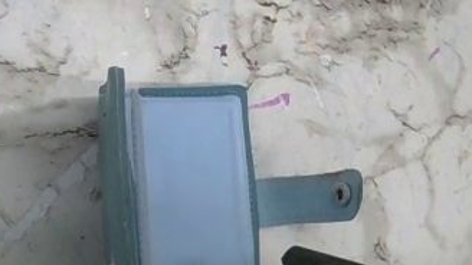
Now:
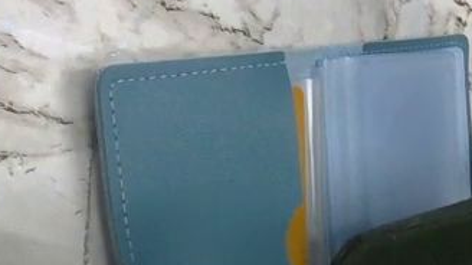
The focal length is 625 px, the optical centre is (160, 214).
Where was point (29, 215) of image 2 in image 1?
out of view
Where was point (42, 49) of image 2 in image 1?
out of view
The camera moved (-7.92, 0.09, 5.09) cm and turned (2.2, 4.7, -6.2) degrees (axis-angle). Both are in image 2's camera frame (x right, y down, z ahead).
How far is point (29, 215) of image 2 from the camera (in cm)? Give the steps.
Same point in image 1: out of view, so can't triangulate
Depth ≈ 13.8 cm
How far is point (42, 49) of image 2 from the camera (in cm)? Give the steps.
Same point in image 1: out of view, so can't triangulate
Depth ≈ 13.7 cm
